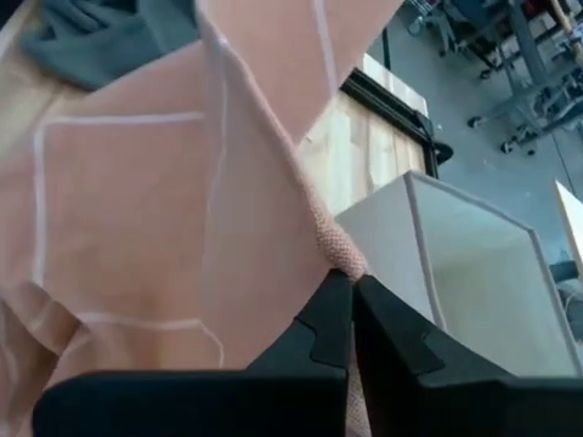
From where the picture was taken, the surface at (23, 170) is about 13 in away.
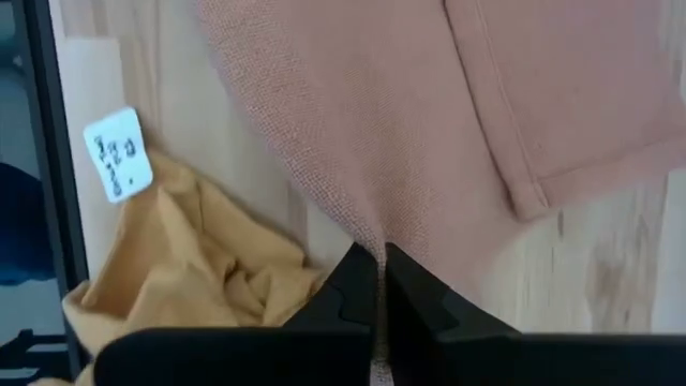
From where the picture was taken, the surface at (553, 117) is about 8 in away.
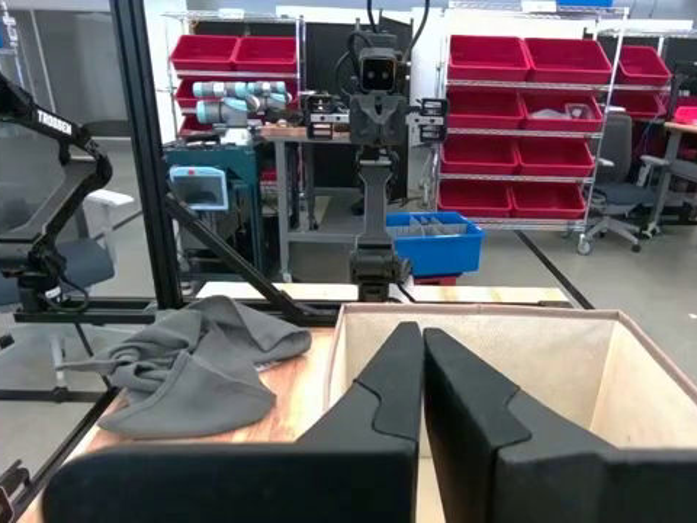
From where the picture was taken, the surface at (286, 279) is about 113 in away.
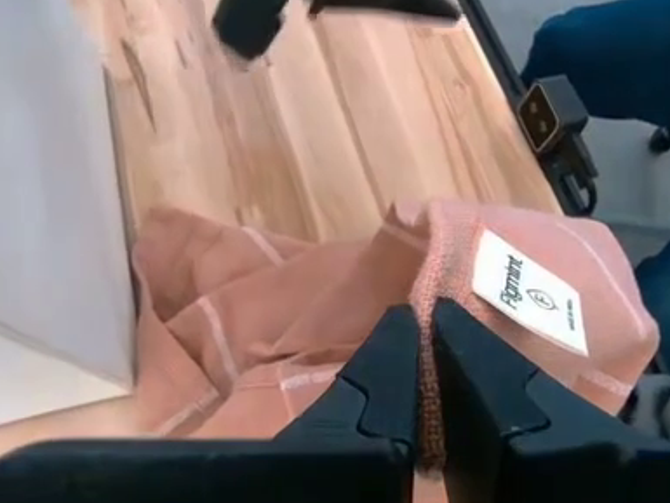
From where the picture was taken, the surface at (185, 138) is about 18 in away.
